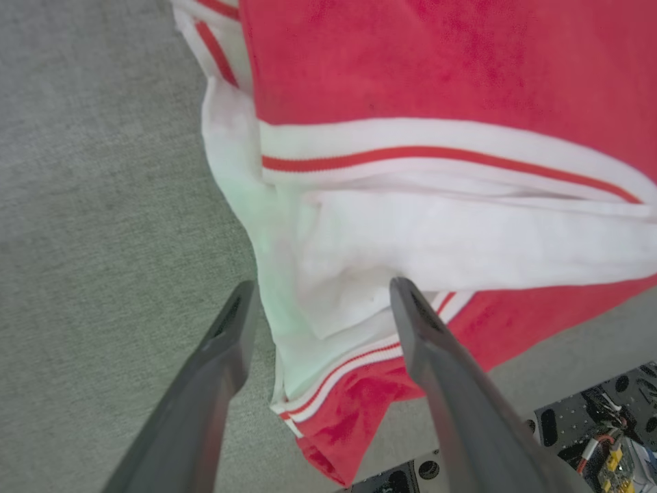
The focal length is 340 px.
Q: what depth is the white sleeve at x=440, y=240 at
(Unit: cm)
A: Roughly 12.0 cm
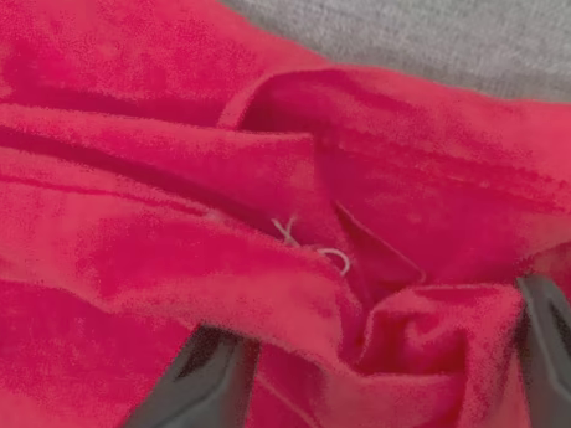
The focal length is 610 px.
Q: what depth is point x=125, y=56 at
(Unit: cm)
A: Roughly 12.1 cm
